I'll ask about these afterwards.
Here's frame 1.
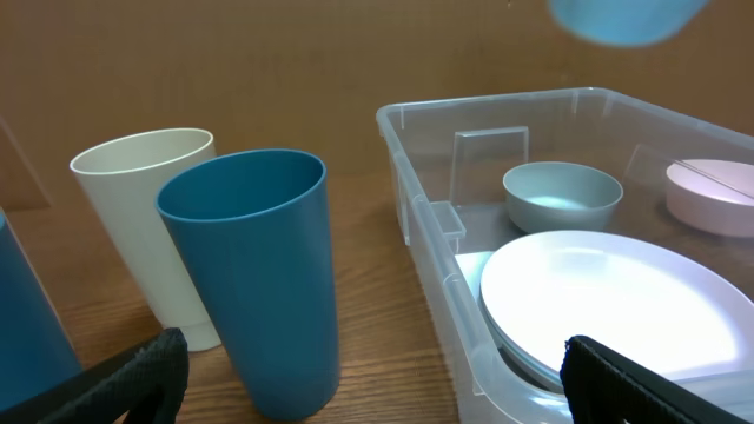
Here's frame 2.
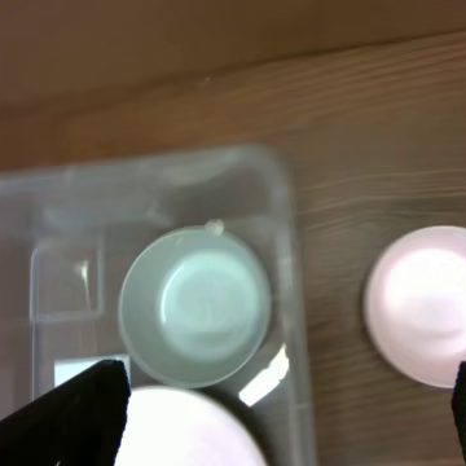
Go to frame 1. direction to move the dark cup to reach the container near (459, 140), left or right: right
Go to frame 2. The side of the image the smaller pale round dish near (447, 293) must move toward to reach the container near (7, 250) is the left.
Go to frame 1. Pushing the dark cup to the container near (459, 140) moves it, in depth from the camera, farther
